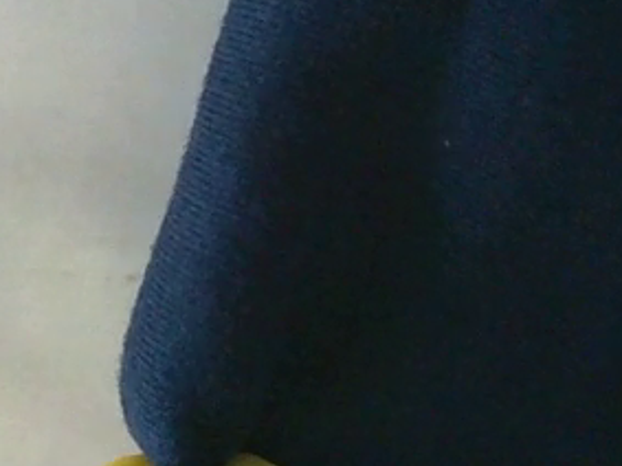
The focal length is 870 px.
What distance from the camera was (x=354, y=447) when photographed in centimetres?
11.4

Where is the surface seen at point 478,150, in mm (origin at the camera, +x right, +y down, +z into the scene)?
(20, -10, 111)

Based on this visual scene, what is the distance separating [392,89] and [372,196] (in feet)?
0.043

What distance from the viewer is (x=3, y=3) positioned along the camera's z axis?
0.100 metres

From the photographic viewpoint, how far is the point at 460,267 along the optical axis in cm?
11.4

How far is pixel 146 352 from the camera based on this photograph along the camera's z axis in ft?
0.302

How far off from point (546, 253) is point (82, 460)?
0.228 ft

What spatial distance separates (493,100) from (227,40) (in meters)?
0.035

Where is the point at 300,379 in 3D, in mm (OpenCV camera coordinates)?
(-2, 18, 108)

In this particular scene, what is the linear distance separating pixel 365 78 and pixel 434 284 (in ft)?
0.095

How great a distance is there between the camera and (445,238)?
4.45 inches

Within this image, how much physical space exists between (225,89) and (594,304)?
0.194 feet

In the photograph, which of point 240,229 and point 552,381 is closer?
point 240,229

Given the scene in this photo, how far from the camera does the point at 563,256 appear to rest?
0.117m

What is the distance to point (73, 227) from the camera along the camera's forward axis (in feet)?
0.364

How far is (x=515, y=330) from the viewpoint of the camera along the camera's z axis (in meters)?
0.118

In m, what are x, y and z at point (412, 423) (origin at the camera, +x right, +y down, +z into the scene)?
(0.013, 0.025, 0.117)

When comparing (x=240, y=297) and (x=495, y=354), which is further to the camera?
(x=495, y=354)

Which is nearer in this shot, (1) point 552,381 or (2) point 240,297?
(2) point 240,297

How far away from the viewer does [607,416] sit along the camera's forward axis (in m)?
0.127

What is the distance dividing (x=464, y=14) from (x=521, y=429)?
0.056m
